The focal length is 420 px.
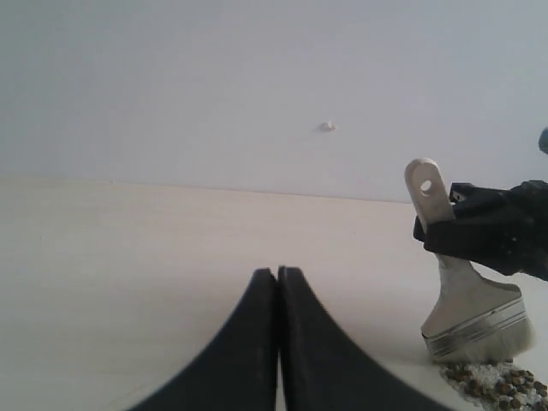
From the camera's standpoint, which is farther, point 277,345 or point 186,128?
point 186,128

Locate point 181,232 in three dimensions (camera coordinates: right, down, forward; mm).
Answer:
(-120, 60, 552)

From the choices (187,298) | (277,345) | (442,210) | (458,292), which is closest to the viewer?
(277,345)

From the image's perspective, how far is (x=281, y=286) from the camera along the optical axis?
4.04 inches

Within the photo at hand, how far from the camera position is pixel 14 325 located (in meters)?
0.376

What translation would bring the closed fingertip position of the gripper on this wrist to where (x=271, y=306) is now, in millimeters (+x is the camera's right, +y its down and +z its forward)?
(-2, -5, -26)

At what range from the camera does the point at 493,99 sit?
2.120ft

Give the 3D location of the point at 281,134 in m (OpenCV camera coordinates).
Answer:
(0.014, -0.082, 0.658)

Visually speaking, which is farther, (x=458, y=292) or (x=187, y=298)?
(x=187, y=298)

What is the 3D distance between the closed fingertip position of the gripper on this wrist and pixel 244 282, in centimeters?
35.4

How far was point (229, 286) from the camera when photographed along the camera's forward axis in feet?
1.494

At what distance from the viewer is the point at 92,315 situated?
0.396 metres

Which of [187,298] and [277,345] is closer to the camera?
[277,345]

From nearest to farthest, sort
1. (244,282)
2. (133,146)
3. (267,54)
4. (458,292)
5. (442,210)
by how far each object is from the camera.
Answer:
(442,210)
(458,292)
(244,282)
(267,54)
(133,146)

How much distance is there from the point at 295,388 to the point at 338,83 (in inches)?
23.61

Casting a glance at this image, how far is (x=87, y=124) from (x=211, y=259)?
0.309 meters

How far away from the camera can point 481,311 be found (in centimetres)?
30.3

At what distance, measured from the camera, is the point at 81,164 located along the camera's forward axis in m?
0.669

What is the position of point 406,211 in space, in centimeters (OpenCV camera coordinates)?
(21.4, 4.1, 67.5)

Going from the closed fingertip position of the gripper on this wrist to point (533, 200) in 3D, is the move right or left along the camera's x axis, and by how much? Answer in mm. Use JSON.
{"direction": "right", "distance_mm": 151}

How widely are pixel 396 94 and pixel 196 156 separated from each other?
1.055 ft

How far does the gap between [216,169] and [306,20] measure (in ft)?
0.859

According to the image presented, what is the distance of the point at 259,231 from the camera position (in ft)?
1.881

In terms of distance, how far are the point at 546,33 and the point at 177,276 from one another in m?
0.606

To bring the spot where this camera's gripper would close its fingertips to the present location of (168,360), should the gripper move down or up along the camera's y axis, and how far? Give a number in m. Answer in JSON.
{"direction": "down", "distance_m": 0.114}

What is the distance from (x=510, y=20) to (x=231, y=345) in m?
0.676

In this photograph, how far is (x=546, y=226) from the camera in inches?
9.39
